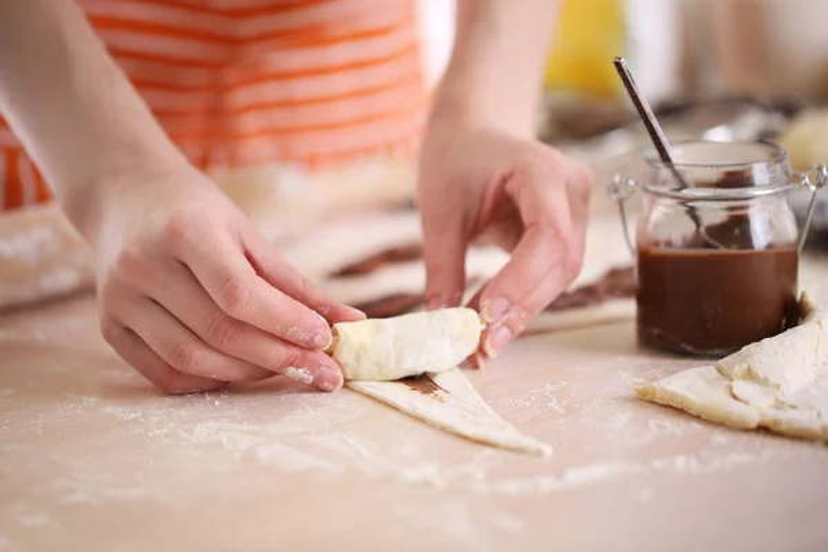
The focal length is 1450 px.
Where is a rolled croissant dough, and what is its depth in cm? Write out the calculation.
Position in the image: (417, 358)
Endpoints: (334, 324), (549, 451)
Apparent span = √((549 - 334)² + (451 - 324)²) = 250 px
Real span ≈ 12.3 cm
Depth = focal length × real span / apparent span = 1450 × 12.3 / 250 = 71.3 cm
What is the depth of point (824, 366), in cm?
69.7
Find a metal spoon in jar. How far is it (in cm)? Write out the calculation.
Position in the image: (660, 141)
Endpoints: (617, 58), (715, 247)
Apparent span = √((715 - 617)² + (247 - 58)²) = 213 px
Real span ≈ 10.6 cm
Depth = focal length × real span / apparent span = 1450 × 10.6 / 213 = 72.2 cm
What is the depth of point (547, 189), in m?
0.753
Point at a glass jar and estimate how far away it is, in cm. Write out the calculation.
Position in the image: (715, 246)
Endpoints: (696, 353), (734, 144)
Apparent span = √((734 - 696)² + (353 - 144)²) = 212 px
Real span ≈ 10.7 cm
Depth = focal length × real span / apparent span = 1450 × 10.7 / 212 = 73.2 cm
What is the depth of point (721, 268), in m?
0.711
